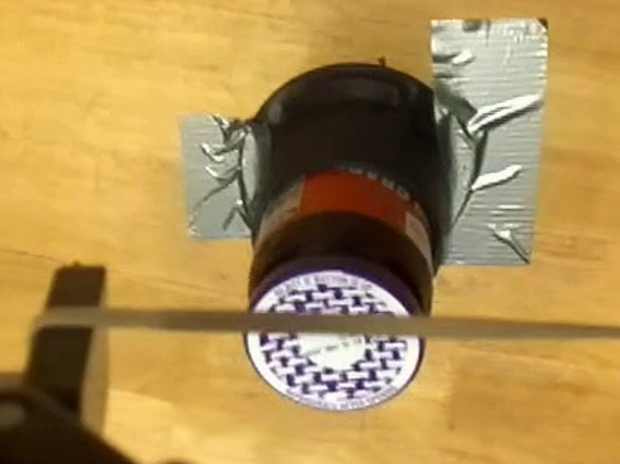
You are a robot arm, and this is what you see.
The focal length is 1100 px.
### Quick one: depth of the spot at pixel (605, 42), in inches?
18.7 in

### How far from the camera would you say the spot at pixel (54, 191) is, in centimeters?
54.8 cm

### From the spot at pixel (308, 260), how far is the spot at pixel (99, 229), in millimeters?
201 mm

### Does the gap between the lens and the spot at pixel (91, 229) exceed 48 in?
no

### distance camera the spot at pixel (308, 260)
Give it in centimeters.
38.9 cm

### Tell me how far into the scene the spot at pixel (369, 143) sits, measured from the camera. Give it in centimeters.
45.8 cm

